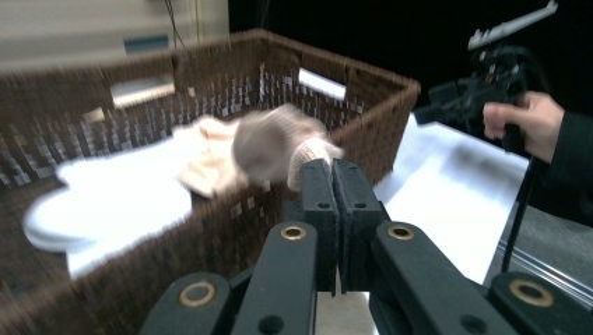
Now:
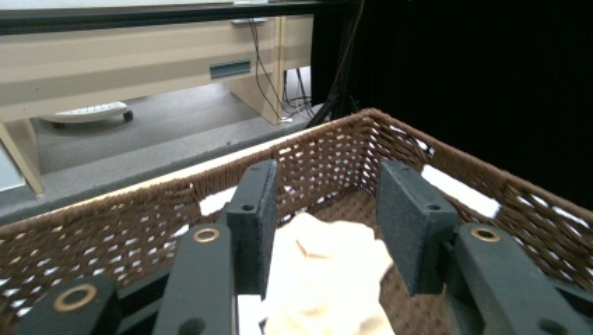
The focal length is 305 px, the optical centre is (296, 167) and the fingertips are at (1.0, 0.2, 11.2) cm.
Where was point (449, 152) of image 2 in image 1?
[312, 52]
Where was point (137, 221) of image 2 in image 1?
[54, 98]
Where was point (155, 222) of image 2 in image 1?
[71, 101]
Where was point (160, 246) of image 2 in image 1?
[76, 123]
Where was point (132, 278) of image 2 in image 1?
[53, 152]
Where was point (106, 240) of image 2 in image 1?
[26, 111]
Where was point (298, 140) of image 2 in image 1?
[195, 50]
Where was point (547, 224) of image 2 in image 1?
[374, 90]
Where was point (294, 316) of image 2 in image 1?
[195, 164]
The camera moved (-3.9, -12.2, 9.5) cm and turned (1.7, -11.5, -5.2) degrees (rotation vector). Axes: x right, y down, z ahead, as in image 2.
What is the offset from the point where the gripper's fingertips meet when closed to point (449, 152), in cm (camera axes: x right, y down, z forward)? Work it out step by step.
Match in image 1: (312, 52)
Lens distortion: small
Without the rotation = (312, 52) rotated by (-1.7, 11.5, 5.2) degrees = (385, 63)
Shift in y = 63 - 152 = -89 px
Pixels from centre = 63 - 167 = -104 px
Depth = (focal length * move down - pixels from centre * move ahead) / shift = (305 * (-12.2) - (-104) * 9.5) / (-89) = (-3721 - (-988)) / (-89) = -2733 / (-89) = 30.7 cm
Right of the camera = (x - centre x) * depth / focal length = (449 - 296) * 30.7 / 305 = 15.4 cm
Down from the camera = (y - centre y) * depth / focal length = (152 - 167) * 30.7 / 305 = -1.5 cm
From the fingertips = (right, down, depth) - fingertips = (15.4, -1.5, 30.7) - (1.0, 0.2, 11.2) = (14.4, -1.7, 19.5) cm
Would closing now pinch that exact spot? no
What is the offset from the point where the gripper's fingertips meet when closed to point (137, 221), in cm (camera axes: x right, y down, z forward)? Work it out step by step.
Match in image 1: (54, 98)
Lens distortion: small
Without the rotation = (54, 98) rotated by (-1.7, 11.5, 5.2) degrees = (148, 99)
Shift in y = 99 - 221 = -122 px
Pixels from centre = 99 - 167 = -68 px
Depth = (focal length * move down - pixels from centre * move ahead) / shift = (305 * (-12.2) - (-68) * 9.5) / (-122) = (-3721 - (-646)) / (-122) = -3075 / (-122) = 25.2 cm
Right of the camera: about -13.3 cm
Down from the camera: about 4.5 cm
From the fingertips = (right, down, depth) - fingertips = (-13.3, 4.5, 25.2) - (1.0, 0.2, 11.2) = (-14.3, 4.3, 14.0) cm
Would closing now pinch that exact spot? no
